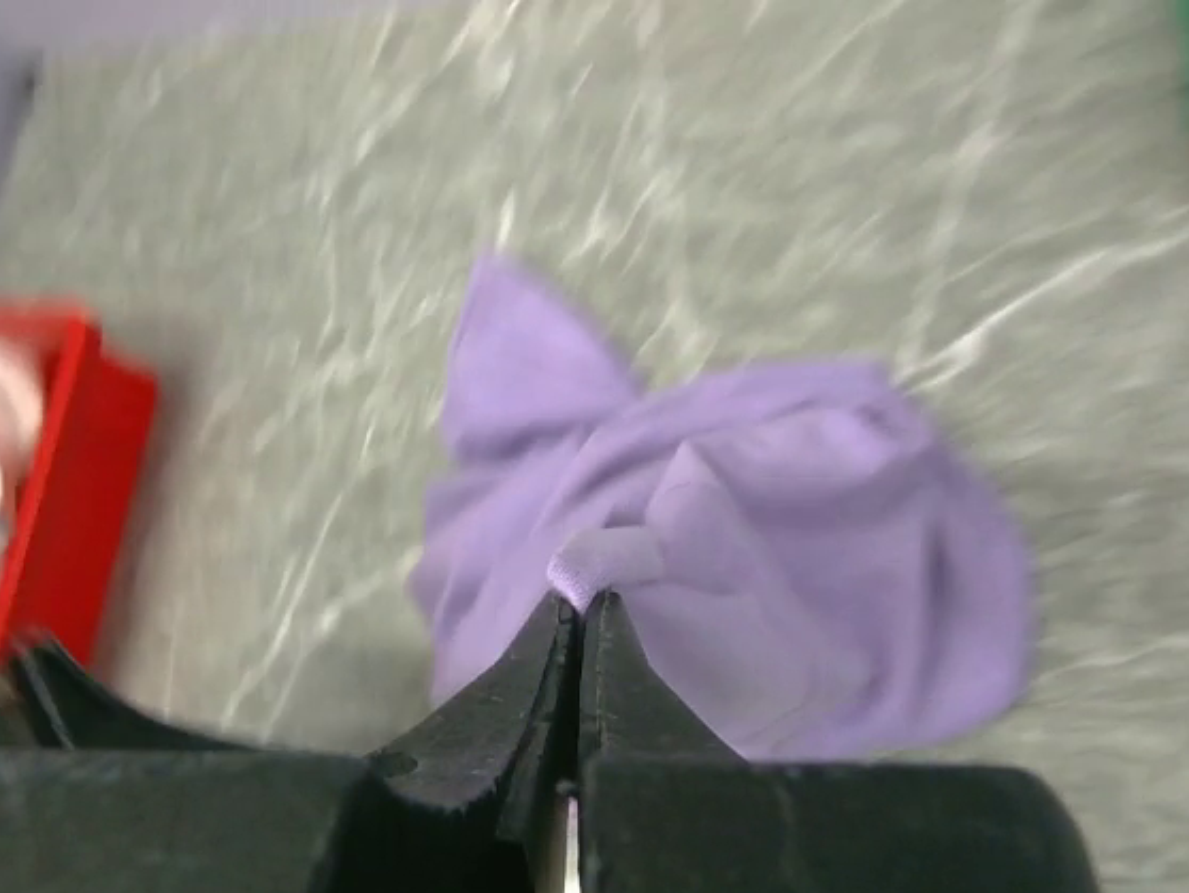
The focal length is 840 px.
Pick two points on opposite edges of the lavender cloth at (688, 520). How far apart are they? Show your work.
Physical size ≈ 30.9 cm
Edges: (450, 477), (1030, 583)
Apparent size = √((1030 − 450)² + (583 − 477)²) = 590 px
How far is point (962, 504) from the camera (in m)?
0.397
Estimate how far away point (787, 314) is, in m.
0.453
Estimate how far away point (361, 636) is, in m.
0.481
